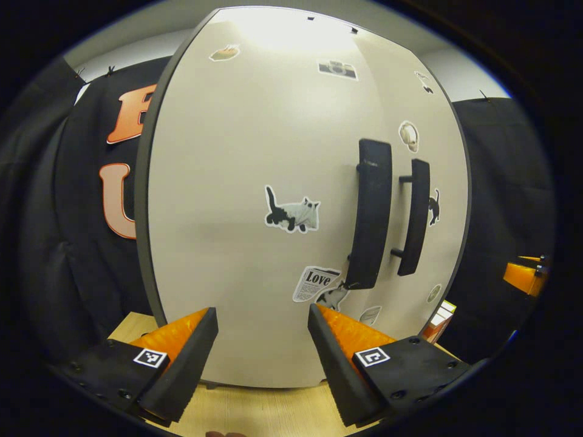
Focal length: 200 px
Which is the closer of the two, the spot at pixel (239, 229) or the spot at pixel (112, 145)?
Closer: the spot at pixel (239, 229)
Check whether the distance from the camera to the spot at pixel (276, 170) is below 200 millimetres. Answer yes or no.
yes
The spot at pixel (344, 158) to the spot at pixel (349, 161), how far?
It comes to 6 millimetres.
